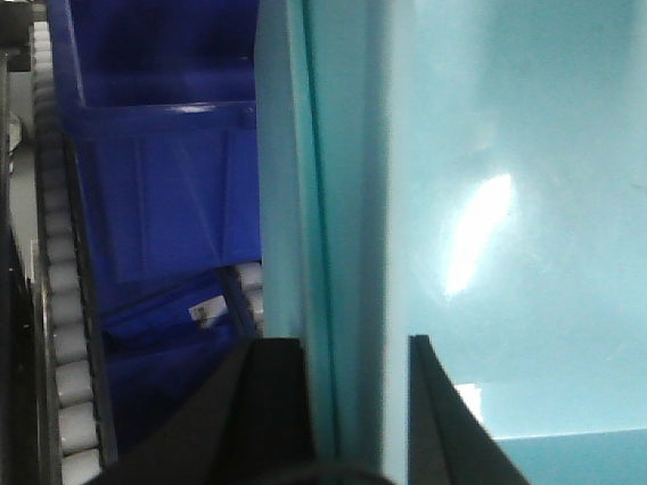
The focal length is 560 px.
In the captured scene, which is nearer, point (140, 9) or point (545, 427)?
point (545, 427)

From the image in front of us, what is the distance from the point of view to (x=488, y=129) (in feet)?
0.666

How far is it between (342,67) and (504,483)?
0.068m

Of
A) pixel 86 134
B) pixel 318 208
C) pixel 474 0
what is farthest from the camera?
pixel 86 134

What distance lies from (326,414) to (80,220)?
445 mm

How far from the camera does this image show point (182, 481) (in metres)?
0.069

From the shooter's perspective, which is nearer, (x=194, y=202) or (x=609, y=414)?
(x=609, y=414)

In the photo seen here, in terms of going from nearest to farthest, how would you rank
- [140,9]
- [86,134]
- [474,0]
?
[474,0] → [86,134] → [140,9]

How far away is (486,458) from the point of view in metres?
0.075

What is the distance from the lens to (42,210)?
0.503 m

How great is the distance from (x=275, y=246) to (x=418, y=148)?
6.5cm

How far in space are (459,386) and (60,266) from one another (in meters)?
0.378

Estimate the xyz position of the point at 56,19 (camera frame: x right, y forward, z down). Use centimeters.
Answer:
(-20.6, 42.8, -17.2)

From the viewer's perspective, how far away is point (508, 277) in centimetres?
21.1

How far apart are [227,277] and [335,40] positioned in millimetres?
490

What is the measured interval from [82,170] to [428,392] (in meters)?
0.375

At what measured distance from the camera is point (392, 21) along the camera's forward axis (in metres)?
0.080

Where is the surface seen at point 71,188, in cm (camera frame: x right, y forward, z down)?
(-23.0, 51.5, -5.0)

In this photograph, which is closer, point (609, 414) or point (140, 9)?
point (609, 414)

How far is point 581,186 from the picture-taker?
0.213 metres

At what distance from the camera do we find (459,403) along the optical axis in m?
0.088

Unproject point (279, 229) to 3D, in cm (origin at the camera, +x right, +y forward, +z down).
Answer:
(-1.3, 16.0, -0.4)

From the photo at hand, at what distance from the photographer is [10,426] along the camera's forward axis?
360 millimetres
